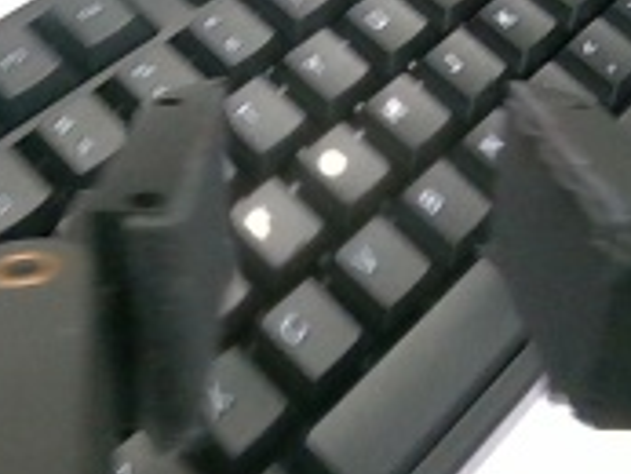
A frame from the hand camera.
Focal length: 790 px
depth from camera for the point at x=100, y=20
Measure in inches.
6.3
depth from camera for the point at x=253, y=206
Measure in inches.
5.8
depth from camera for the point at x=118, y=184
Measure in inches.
3.4
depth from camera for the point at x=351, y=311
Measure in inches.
5.8
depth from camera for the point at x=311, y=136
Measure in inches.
6.3
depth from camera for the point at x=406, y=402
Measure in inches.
5.4
